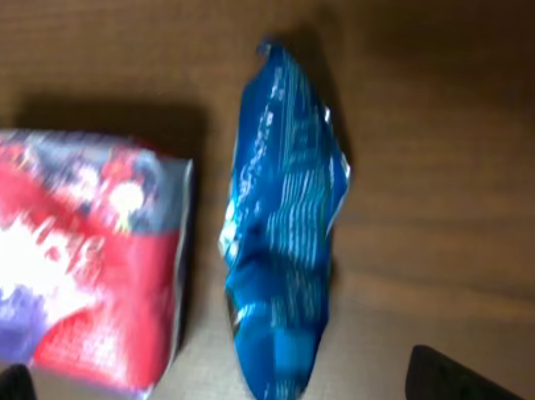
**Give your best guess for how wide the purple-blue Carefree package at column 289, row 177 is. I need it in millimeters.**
53 millimeters

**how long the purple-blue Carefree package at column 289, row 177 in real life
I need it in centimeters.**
14.1 centimeters

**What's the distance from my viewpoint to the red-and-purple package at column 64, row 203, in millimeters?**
197 millimeters

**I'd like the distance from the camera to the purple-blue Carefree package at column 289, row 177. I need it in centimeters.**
18.6 centimeters

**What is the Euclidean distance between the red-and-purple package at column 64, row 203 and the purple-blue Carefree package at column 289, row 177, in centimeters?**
10.3 centimeters

